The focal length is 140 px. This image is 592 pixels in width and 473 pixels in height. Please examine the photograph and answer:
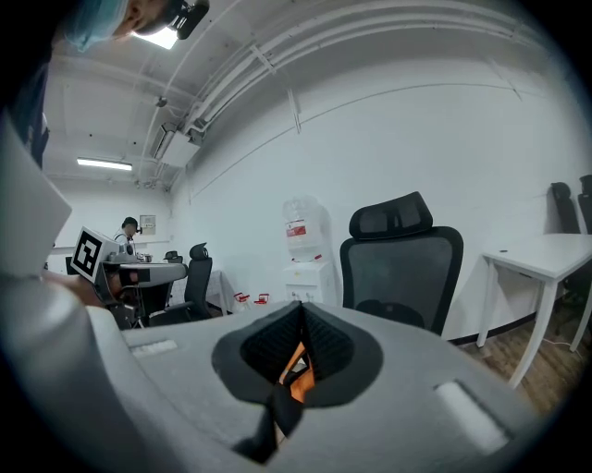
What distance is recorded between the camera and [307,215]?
971 millimetres

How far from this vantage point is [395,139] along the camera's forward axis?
2.679 ft

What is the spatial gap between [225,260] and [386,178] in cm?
209.6

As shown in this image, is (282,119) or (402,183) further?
(282,119)

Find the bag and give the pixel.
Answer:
(299, 369)

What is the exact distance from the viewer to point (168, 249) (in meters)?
3.491

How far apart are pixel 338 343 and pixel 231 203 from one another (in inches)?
77.71

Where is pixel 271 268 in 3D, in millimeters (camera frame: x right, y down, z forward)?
(-267, 375, 1407)

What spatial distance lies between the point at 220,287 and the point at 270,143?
2085mm

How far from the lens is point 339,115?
102.3 cm

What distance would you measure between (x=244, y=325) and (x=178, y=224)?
14.016 ft

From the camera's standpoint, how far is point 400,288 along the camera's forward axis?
449 mm

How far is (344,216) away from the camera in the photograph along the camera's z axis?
104.1 cm

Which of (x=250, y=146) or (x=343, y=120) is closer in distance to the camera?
(x=343, y=120)

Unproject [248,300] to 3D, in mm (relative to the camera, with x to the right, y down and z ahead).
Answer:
(-536, 752, 1397)

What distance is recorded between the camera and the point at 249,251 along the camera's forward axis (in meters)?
1.579

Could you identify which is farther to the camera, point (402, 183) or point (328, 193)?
point (328, 193)

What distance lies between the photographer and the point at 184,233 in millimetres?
2795
